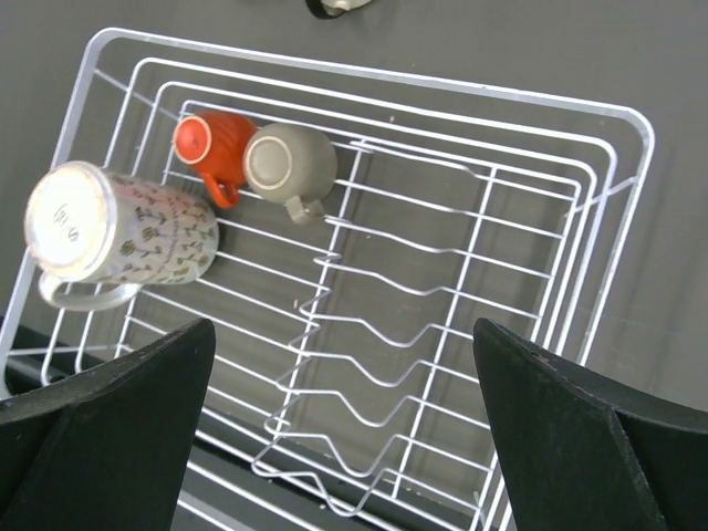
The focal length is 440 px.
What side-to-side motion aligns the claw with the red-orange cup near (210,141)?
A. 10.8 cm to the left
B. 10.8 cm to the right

A

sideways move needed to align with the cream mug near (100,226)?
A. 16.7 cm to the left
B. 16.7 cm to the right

A

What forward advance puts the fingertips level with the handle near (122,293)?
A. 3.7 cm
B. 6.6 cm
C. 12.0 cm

C

